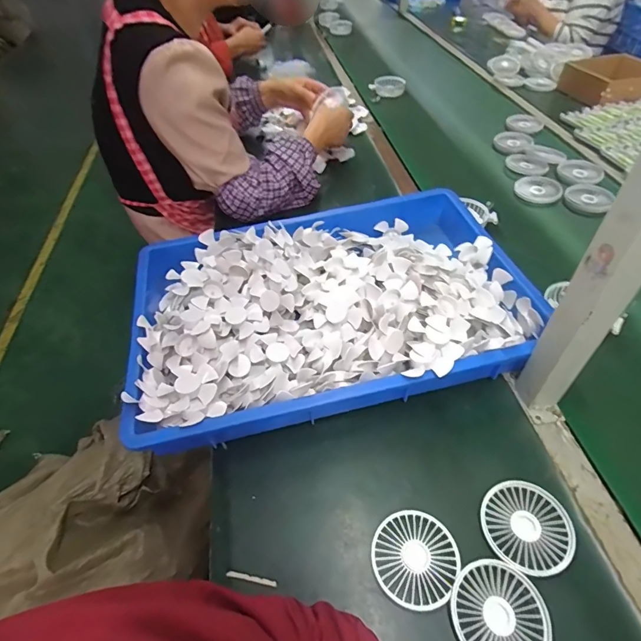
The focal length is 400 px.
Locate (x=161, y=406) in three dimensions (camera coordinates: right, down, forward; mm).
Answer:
(-191, 103, 481)

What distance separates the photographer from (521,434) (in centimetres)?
49.4

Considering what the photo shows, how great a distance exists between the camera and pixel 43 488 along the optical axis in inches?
39.52

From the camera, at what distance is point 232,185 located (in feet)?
2.47

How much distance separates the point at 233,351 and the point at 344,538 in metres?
0.27

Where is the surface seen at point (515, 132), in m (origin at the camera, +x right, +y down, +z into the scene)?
(0.491, -0.473, 1.013)

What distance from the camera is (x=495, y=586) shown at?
15.47 inches

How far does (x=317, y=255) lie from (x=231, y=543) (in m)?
0.44

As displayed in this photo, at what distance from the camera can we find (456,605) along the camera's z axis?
38.0 cm

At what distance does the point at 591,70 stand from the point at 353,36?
93.5 centimetres

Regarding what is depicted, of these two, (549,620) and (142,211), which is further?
(142,211)

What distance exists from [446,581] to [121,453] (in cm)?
83.2

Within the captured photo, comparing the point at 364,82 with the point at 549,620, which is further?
the point at 364,82

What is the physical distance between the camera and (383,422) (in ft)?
1.71

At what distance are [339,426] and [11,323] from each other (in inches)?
72.70

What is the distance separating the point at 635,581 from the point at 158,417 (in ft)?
1.72

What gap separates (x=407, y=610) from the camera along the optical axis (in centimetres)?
38.8

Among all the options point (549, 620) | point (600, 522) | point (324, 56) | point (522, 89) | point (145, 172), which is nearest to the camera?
point (549, 620)

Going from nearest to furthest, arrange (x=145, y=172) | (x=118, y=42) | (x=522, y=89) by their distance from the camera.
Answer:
(x=118, y=42), (x=145, y=172), (x=522, y=89)

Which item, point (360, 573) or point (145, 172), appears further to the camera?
point (145, 172)

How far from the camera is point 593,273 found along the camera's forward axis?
37.1 centimetres

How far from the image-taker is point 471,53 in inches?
54.65

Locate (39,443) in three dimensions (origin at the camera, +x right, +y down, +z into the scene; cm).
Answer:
(-99.2, 43.5, 141.6)
